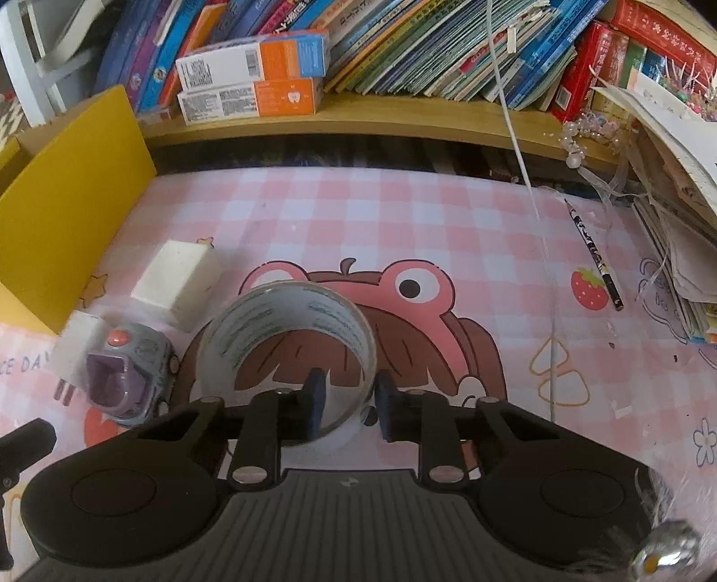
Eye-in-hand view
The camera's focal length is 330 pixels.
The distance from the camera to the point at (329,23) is 24.6 cm.
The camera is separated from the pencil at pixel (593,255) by 22.4 cm.
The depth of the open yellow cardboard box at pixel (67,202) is 19.1 cm.
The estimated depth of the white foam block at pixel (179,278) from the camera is 18.9 cm.
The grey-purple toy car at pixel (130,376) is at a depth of 14.0 cm.
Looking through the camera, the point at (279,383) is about 18.0 cm away.
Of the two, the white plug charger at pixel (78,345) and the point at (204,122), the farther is the point at (204,122).
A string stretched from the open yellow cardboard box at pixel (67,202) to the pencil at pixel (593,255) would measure 43.7 cm.
